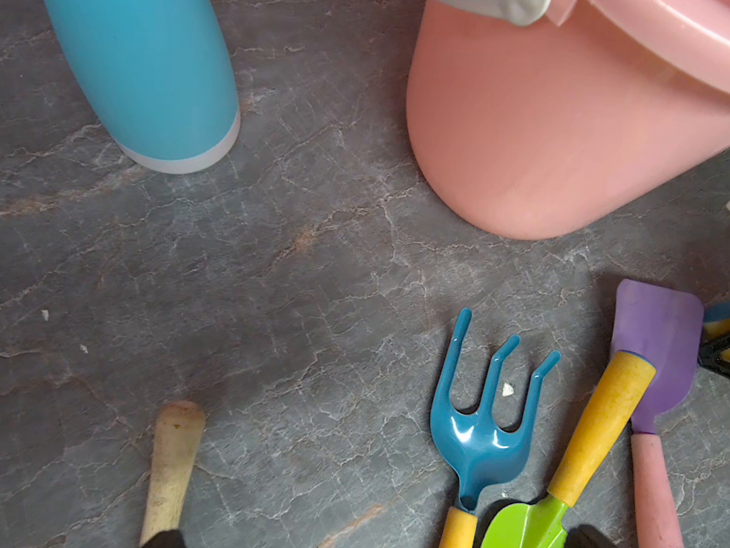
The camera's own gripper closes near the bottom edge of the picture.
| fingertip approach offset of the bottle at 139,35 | 15 cm |
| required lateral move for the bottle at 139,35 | left |
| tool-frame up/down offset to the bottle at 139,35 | 12 cm up |
